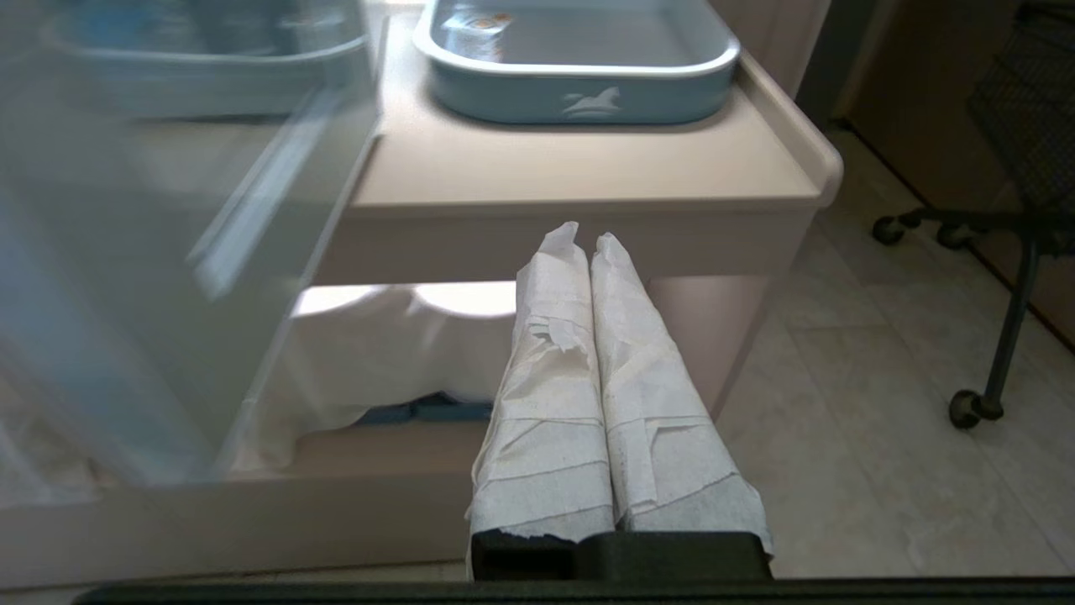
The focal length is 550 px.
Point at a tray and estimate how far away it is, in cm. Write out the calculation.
Position in the image: (565, 85)
Edges: (431, 61), (736, 61)
Size in the image = 736 - 431 = 305 px
Physical size ≈ 31.3 cm
Distance = focal length · physical size / size in the image = 550 · 31.3 / 305 = 56.4 cm
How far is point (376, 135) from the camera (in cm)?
53.7
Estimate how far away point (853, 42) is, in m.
2.066
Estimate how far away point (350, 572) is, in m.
1.046
